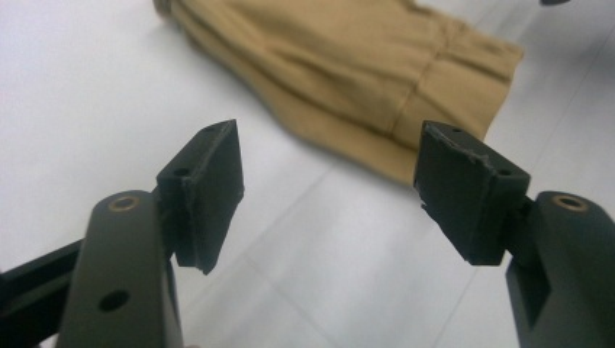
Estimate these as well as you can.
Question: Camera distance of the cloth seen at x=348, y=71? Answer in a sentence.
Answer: From where the picture was taken, the cloth seen at x=348, y=71 is about 0.168 m away.

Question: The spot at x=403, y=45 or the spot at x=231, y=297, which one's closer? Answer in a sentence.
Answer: The nearer to the camera, of the spot at x=231, y=297 and the spot at x=403, y=45, is the spot at x=231, y=297.

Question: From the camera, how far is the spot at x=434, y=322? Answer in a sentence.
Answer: The z-distance from the camera to the spot at x=434, y=322 is 0.148 m.

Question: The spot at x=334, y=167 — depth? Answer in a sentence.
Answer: Relative to the camera, the spot at x=334, y=167 sits at a depth of 0.180 m.

